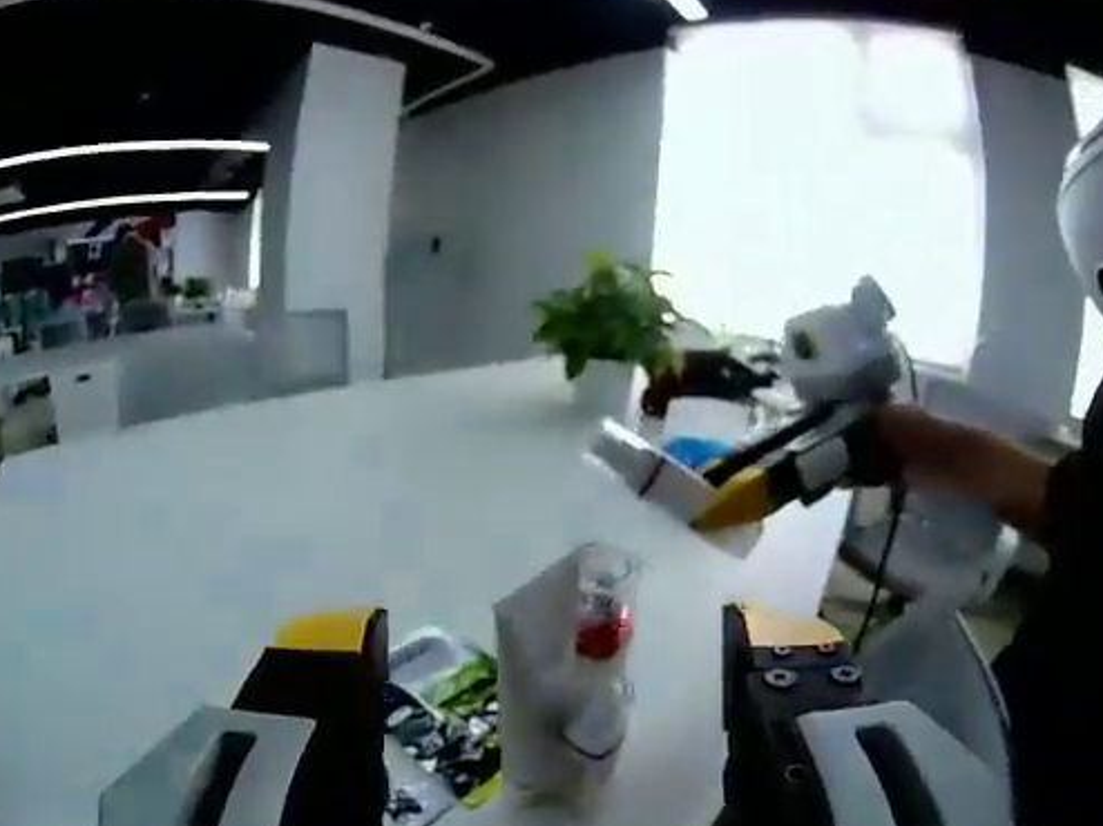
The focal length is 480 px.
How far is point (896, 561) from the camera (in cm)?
111.7
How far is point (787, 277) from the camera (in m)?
1.965
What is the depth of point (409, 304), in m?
3.376
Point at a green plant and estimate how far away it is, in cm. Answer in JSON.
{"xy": [608, 318], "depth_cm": 100.6}
